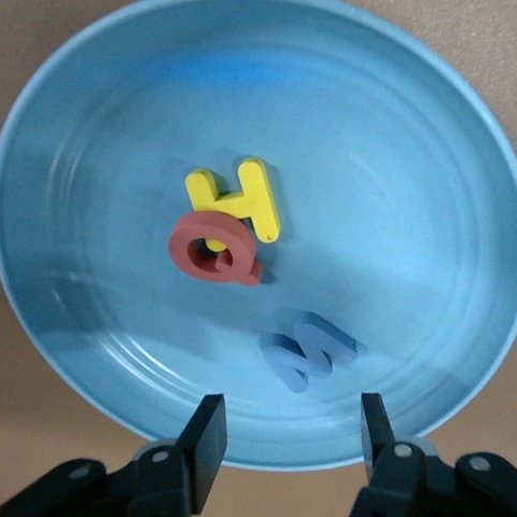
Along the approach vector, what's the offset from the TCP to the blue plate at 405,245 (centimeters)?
1.0 centimeters.
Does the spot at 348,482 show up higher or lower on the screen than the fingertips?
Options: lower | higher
lower
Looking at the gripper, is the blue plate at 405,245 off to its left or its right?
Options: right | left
right
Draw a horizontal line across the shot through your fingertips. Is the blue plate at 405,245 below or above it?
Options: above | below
above
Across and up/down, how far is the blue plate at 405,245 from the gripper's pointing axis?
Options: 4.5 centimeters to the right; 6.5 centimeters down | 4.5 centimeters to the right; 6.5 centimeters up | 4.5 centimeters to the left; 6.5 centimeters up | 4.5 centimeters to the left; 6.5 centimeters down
4.5 centimeters to the right; 6.5 centimeters up
